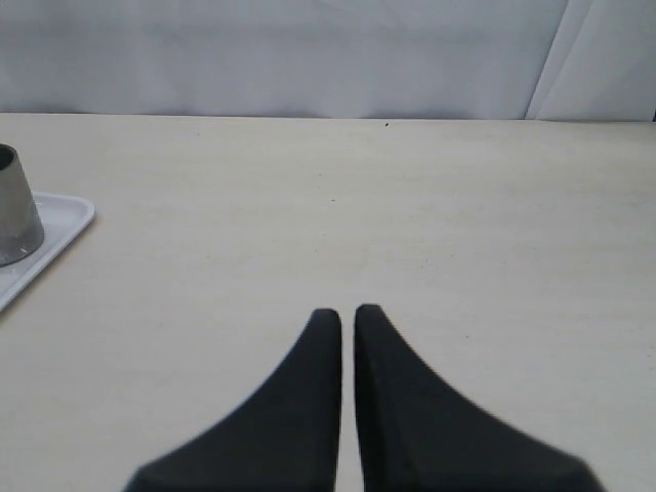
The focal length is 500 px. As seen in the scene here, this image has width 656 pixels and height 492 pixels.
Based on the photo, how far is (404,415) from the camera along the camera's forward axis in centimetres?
7.3

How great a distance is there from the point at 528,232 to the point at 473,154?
16.6 cm

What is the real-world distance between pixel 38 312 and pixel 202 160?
0.26 meters

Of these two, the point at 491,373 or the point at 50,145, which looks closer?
the point at 491,373

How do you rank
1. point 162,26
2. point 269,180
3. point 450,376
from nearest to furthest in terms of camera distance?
point 450,376
point 269,180
point 162,26

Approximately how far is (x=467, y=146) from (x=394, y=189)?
156mm

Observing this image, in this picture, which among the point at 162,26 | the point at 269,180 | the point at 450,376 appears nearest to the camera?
the point at 450,376

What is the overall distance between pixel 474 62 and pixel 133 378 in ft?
1.81

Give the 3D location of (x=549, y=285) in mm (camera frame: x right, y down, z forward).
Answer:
(184, 48, 420)

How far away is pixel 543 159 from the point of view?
614 mm

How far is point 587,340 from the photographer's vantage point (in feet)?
1.21

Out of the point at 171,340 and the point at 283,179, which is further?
the point at 283,179

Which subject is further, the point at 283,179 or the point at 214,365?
the point at 283,179

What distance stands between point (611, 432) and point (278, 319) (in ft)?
0.74

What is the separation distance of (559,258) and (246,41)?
44.4 cm

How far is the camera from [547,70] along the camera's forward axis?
66.3 centimetres

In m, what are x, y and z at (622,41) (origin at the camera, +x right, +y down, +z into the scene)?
(0.369, -0.232, 0.637)

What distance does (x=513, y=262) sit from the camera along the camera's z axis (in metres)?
0.44

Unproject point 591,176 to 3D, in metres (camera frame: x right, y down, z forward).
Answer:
(0.302, -0.057, 0.581)

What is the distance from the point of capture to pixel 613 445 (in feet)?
0.99

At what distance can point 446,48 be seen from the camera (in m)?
0.65

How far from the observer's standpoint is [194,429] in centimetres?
29.9

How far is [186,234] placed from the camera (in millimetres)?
460
